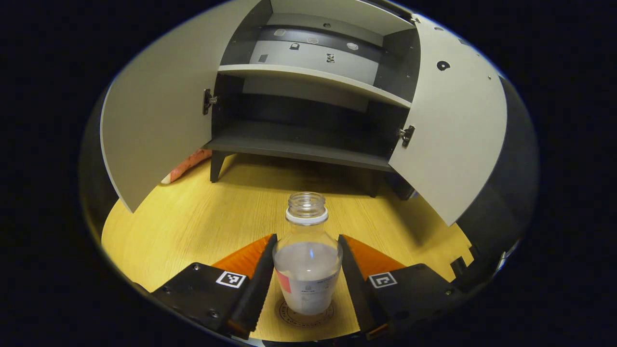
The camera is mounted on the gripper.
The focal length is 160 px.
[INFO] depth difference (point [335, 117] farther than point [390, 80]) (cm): 17
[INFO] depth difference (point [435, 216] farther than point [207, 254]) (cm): 21
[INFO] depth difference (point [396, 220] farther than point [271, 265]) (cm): 27
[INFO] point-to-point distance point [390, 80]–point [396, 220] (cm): 52
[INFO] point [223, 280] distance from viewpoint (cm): 6
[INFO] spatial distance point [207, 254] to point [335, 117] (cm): 61
